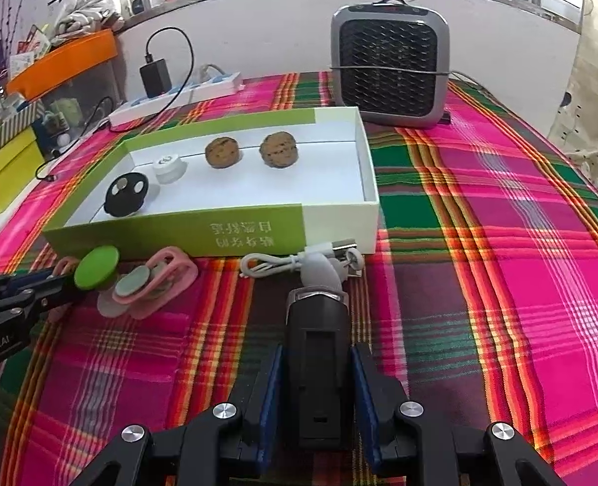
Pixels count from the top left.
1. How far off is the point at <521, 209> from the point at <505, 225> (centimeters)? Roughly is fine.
About 3 centimeters, straight-line.
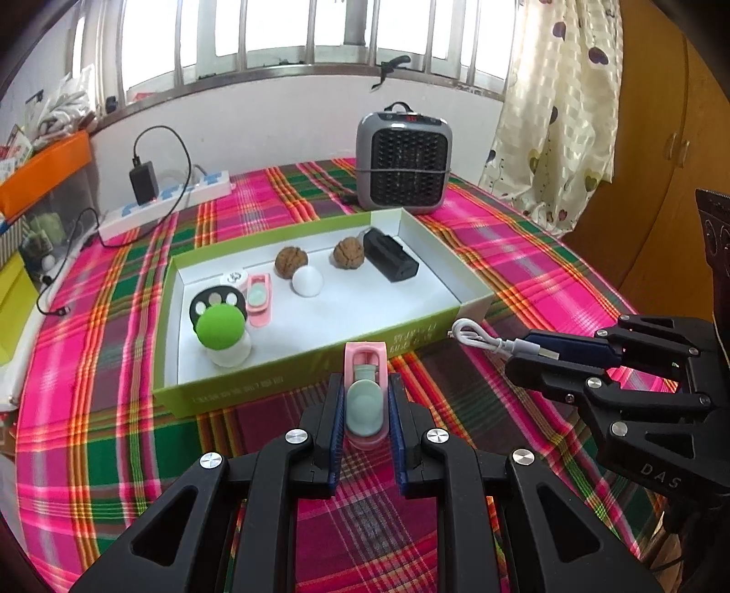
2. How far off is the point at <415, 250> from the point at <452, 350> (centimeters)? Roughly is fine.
About 12 centimeters, straight-line.
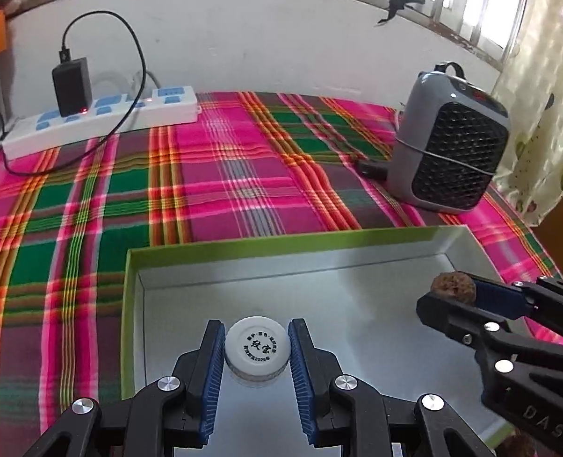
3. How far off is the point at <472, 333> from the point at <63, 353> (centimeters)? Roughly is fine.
About 21 centimeters, straight-line.
